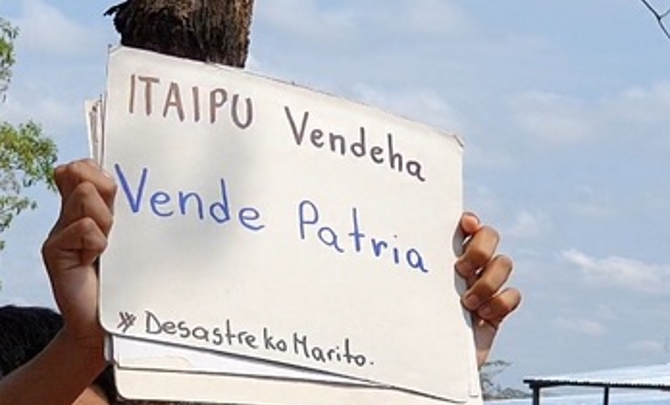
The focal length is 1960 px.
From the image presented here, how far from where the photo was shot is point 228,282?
208 cm

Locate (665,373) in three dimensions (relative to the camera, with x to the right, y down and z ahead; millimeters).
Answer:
(3729, 1926, 22218)

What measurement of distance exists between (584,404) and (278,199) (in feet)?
89.9

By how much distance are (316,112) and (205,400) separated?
0.40m

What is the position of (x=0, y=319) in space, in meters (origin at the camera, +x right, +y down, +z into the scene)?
(-0.44, 0.15, 2.56)

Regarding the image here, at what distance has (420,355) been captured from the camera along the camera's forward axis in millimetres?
2222

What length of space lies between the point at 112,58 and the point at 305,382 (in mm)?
403

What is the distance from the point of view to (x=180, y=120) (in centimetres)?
209

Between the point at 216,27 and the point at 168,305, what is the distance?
309cm

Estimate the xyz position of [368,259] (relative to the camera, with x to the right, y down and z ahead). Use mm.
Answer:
(38, 64, 2207)

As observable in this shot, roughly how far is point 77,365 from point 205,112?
33cm

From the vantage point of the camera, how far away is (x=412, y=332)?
222cm

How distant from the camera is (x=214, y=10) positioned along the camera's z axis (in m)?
5.07

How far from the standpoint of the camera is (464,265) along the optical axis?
230 centimetres

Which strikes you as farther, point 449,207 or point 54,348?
point 449,207

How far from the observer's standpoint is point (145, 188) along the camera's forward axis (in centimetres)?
204

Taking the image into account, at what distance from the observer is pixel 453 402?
7.35ft

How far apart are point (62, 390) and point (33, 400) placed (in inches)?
1.2

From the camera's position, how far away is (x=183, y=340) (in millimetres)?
2014
